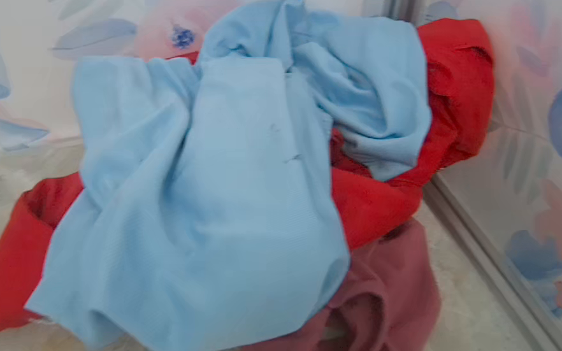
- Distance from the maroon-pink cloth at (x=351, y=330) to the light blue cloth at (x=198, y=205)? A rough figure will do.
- 14cm or so.
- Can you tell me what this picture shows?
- It shows a crumpled pile of light blue, red and dusky pink fabric on a pale surface, with flower-patterned panels behind and to the right.
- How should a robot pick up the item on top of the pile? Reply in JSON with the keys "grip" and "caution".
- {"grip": "pinch a raised fold gently and lift slowly", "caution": "avoid catching the fabric underneath"}
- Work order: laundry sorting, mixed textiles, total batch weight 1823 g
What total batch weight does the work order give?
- The work order gives a total batch weight of 1823 g.
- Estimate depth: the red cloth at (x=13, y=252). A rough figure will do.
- Around 30cm.
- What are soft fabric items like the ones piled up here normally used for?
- Fabric items like these are normally used as clothing or household textiles.
